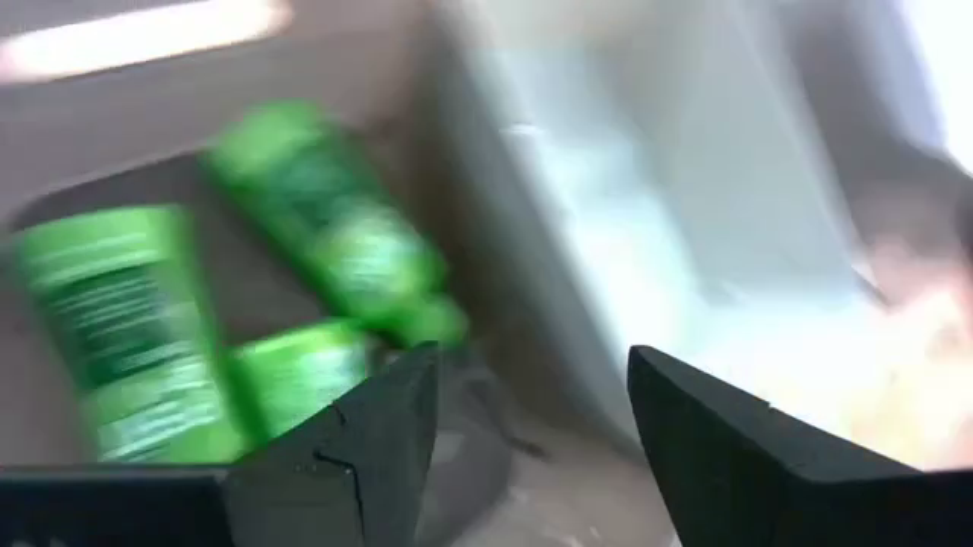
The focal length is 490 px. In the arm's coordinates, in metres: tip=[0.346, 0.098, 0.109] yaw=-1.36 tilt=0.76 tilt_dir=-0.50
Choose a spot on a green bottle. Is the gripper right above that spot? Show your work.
Green bottle: at (107, 265)
Spot straight below the gripper: (386, 370)
Offset right in the image ≈ -0.088 m
Offset up in the image ≈ 0.026 m
Image right, in the arm's axes = (cos(yaw), sin(yaw)) = (cos(-1.36), sin(-1.36)) = (0.209, -0.978)
Image up, in the arm's axes = (-sin(yaw), cos(yaw)) = (0.978, 0.209)
Move = offset right × image right + offset up × image up = -0.088 × (0.209, -0.978) + 0.026 × (0.978, 0.209) = (0.007, 0.091) m
New position = tip + move = (0.346, 0.098) + (0.007, 0.091) = (0.353, 0.189) m
Length of the move = √(0.007² + 0.091²) = 0.091 m
Lined up (within 0.02 m)? 0.091 ≥ 0.02, so no
